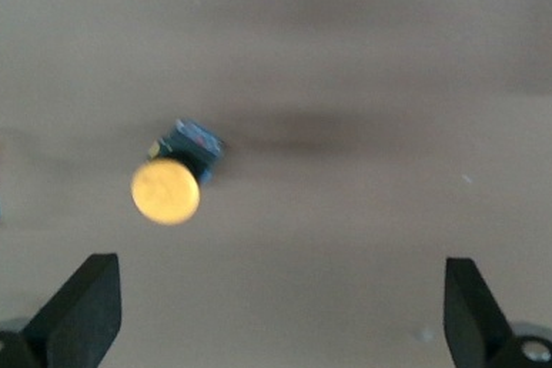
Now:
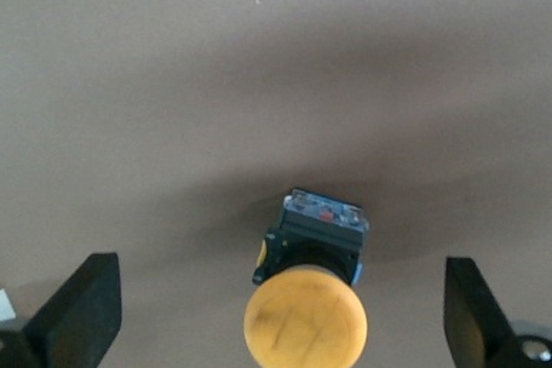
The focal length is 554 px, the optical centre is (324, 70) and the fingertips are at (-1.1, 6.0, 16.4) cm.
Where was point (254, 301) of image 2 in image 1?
[141, 170]
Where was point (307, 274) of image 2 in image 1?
[174, 165]
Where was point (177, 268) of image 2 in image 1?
[100, 145]
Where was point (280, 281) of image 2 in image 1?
[159, 164]
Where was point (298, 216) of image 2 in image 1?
[183, 136]
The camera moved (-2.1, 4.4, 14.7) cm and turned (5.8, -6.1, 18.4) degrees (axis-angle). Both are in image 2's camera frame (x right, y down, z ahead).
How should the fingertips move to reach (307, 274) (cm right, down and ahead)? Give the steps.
Same point in image 1: (174, 165)
Lens distortion: small
Corrected for the turn = (174, 165) rotated by (-5.8, 6.1, -18.4) degrees = (278, 254)
Shift in x = 278 - 307 = -29 px
Pixels from centre = 278 - 324 = -46 px
Depth = (focal length · move right - pixels from centre · move ahead) / shift = (554 · (-2.1) - (-46) · 14.7) / (-29) = (-1163.4 - (-676.2)) / (-29) = -487.2 / (-29) = 16.8 cm
Right of the camera = (x - centre x) · depth / focal length = (307 - 324) · 16.8 / 554 = -0.5 cm
Down from the camera = (y - centre y) · depth / focal length = (274 - 70) · 16.8 / 554 = 6.2 cm
From the fingertips = (right, down, depth) - fingertips = (-0.5, 6.2, 16.8) - (-1.1, 6.0, 16.4) = (0.6, 0.2, 0.4) cm
Between the fingers? yes
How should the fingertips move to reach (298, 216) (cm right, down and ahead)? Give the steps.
Same point in image 1: (183, 136)
Lens distortion: small, but the parallax is too slight for a reliable depth
Depth by eye ≈ 21.7 cm
Right of the camera = (x - centre x) · depth / focal length = (298 - 324) · 21.7 / 554 = -1.0 cm
Down from the camera = (y - centre y) · depth / focal length = (216 - 70) · 21.7 / 554 = 5.7 cm
From the fingertips = (right, down, depth) - fingertips = (-1.0, 5.7, 21.7) - (-1.1, 6.0, 16.4) = (0.1, -0.3, 5.3) cm
Between the fingers? no
